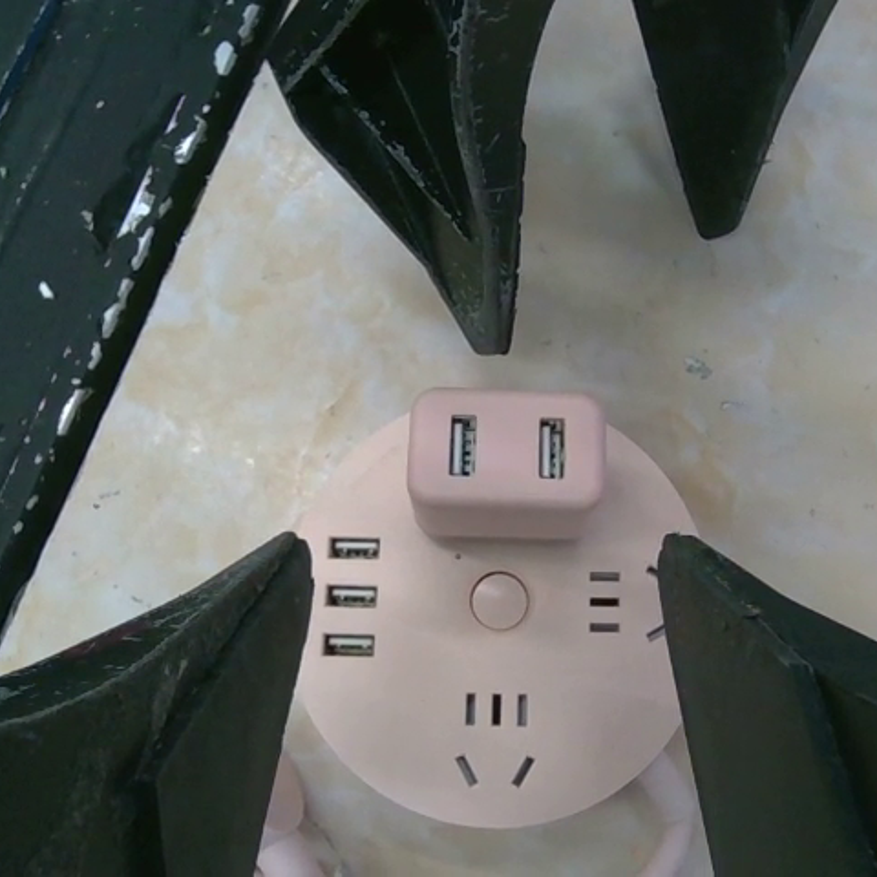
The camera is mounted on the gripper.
The side offset from the fingertips to the plug at [507, 448] works out to 0.3 centimetres to the right.
Along where the gripper points, the separation between its tips and the plug at [507, 448] is 2.2 centimetres.
